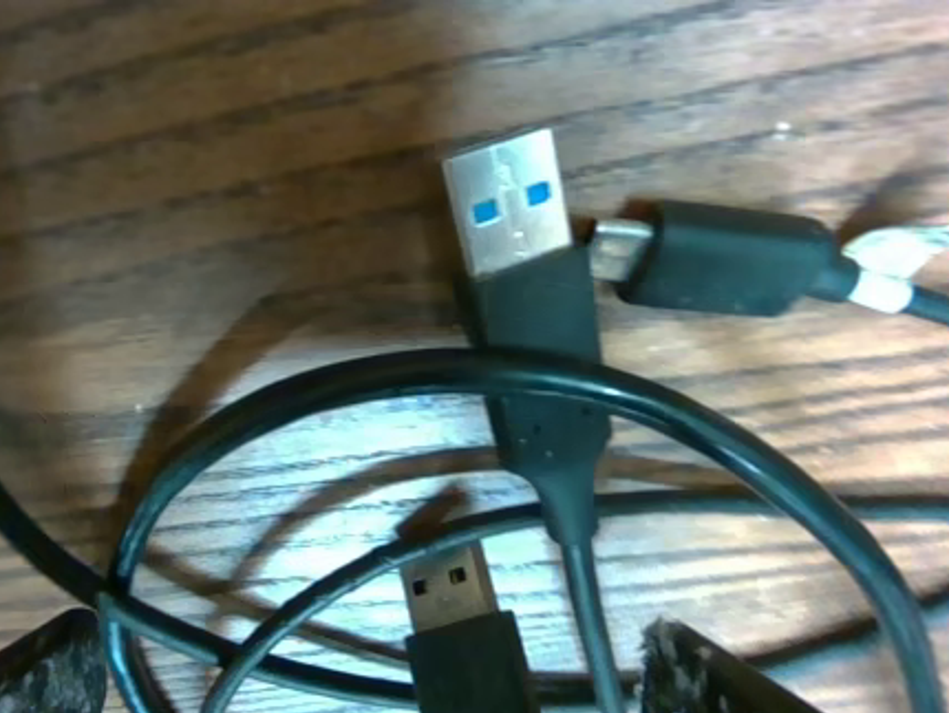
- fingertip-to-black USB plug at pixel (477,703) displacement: right by 1.3 cm, down by 0.3 cm, back by 0.6 cm
